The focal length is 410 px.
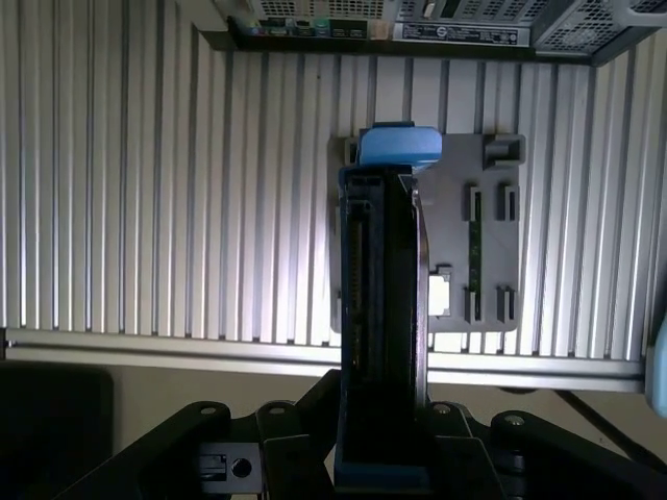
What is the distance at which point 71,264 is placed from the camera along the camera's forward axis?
483 mm

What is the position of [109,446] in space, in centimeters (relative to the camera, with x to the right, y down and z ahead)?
(-70.6, 60.3, 129.2)

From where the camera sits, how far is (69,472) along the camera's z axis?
1285 mm

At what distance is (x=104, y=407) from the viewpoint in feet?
4.189

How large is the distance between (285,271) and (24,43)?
396mm

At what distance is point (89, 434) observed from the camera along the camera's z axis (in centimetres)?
128.0

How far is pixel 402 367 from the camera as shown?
11.4 cm

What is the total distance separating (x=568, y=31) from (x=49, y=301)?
63.4 centimetres

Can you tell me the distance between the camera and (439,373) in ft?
1.600

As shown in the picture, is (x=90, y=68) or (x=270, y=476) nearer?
(x=270, y=476)

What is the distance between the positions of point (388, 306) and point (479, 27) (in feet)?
1.324

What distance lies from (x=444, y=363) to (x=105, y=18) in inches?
21.98

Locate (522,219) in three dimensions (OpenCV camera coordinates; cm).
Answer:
(21.7, -4.2, 47.1)

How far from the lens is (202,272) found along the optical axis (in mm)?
487

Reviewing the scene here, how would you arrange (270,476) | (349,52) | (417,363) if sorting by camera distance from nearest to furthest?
(270,476)
(417,363)
(349,52)

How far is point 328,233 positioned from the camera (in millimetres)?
482

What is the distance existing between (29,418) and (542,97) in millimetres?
1572

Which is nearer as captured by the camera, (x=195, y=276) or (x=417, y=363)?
(x=417, y=363)

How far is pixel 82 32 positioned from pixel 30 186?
187 mm

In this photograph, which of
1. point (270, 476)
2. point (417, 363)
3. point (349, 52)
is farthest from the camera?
point (349, 52)

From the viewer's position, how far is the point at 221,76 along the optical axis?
1.537ft

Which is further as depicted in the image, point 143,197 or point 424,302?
point 143,197

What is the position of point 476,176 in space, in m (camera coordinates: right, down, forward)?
(0.161, -0.089, 0.462)
